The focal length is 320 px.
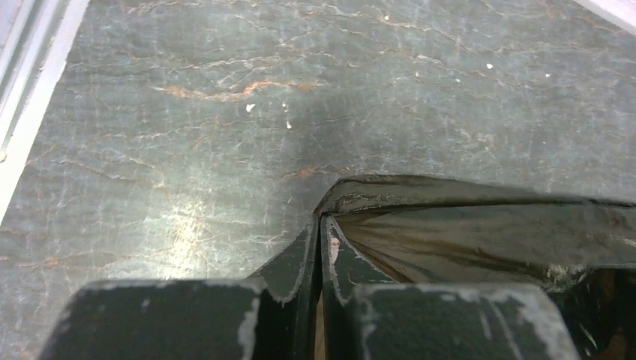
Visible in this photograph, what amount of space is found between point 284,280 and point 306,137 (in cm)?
30.8

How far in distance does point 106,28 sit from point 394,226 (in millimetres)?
374

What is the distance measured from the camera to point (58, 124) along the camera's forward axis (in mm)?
318

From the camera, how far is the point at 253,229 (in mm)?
360

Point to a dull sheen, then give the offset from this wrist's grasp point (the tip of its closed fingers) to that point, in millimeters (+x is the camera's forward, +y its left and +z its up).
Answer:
(187,226), offset (195, 142, -29)

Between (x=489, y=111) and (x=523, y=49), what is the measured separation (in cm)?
10.7

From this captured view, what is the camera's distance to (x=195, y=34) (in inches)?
13.71

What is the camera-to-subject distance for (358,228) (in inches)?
14.68

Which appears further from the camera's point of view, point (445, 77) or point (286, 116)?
point (445, 77)

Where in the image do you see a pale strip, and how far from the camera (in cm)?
(48, 81), 31.6 cm

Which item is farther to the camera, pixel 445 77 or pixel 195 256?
pixel 445 77

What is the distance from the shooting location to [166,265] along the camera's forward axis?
1.112 ft

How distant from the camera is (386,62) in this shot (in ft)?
1.31

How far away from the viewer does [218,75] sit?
35.3cm

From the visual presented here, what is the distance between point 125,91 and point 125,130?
4.0cm

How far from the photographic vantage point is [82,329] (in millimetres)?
31

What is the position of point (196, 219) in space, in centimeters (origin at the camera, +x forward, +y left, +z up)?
(34.6, 13.6, -4.1)

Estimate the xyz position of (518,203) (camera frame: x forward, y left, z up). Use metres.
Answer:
(0.438, -0.266, -0.031)
